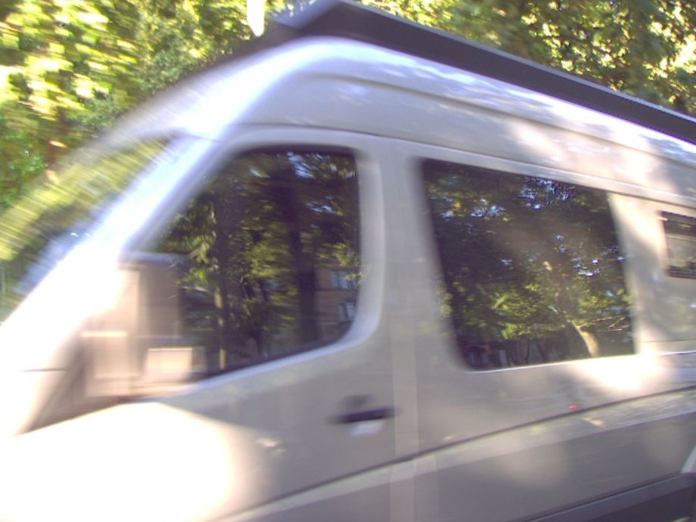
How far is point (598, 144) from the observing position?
147 inches

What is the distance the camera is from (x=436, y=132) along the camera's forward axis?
9.46 feet

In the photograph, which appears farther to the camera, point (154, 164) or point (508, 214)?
point (508, 214)

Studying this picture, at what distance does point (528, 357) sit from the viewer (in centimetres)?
296

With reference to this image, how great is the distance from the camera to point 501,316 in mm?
2986

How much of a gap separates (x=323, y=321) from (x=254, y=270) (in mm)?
293

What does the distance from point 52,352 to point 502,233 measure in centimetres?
182

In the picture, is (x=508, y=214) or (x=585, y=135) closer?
(x=508, y=214)

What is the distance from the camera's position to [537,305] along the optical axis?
3077 millimetres

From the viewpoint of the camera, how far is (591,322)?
3255 millimetres

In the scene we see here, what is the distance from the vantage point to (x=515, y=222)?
3155 millimetres

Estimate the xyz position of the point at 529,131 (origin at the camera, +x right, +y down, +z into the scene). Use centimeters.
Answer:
(78, -54, 335)

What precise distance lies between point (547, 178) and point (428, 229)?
760 millimetres

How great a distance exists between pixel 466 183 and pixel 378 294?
2.03 ft

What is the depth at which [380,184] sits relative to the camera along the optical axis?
2584 millimetres

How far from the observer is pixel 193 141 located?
2.17m

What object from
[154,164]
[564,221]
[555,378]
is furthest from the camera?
[564,221]

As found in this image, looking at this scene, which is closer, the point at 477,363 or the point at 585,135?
the point at 477,363

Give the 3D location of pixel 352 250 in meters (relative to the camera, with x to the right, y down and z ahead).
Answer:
(0.02, -0.04, 2.63)

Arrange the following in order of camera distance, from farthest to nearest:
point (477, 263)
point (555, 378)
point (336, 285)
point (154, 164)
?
point (555, 378) → point (477, 263) → point (336, 285) → point (154, 164)

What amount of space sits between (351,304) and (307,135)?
0.56 metres

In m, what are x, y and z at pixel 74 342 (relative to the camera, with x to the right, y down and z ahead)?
(-0.67, 0.19, 1.80)

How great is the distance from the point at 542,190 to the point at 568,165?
0.29 meters
